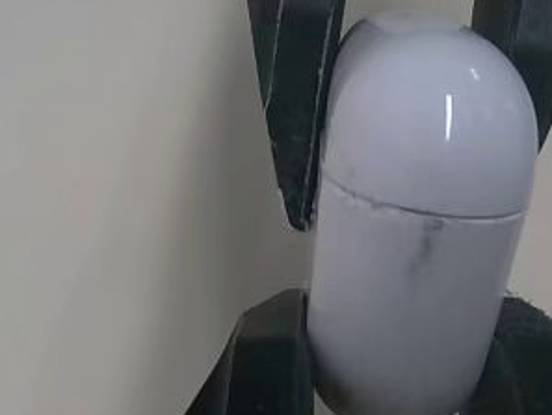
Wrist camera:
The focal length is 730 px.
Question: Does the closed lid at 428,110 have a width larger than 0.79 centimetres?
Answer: yep

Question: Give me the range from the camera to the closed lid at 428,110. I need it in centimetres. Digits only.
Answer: 6.6

